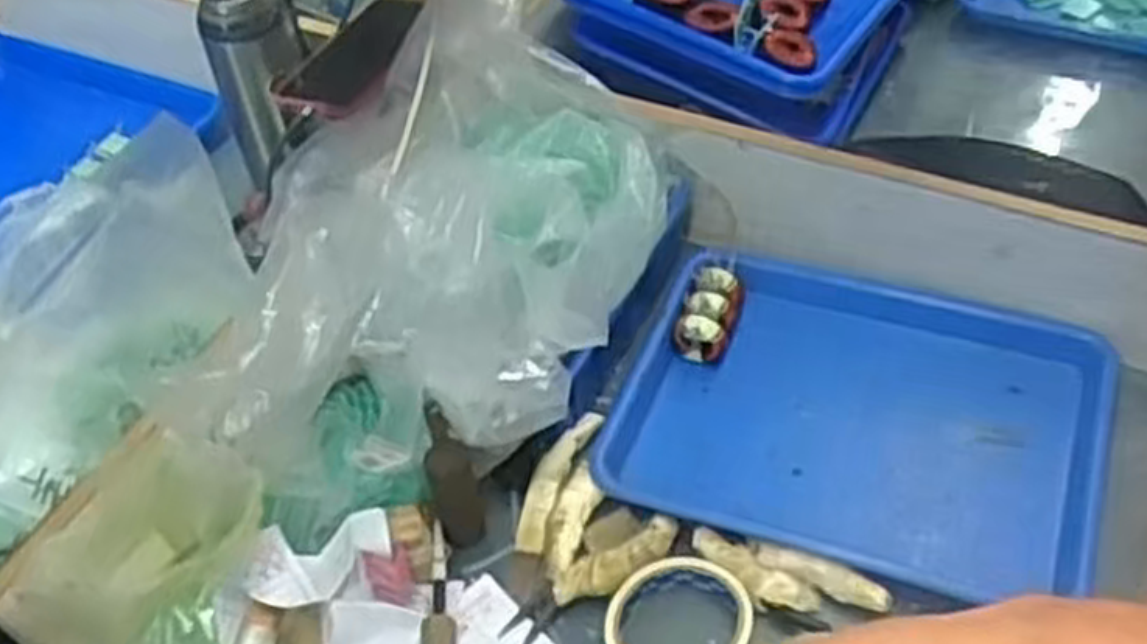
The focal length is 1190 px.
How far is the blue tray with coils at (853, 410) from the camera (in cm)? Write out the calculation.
Edges: (622, 386), (1104, 493)
Actual size ≈ 35.5 cm
Size in the image = √((1104 - 622)² + (493 - 386)²) = 494 px
Distance = focal length × actual size / size in the image = 1190 × 35.5 / 494 = 85.5 cm
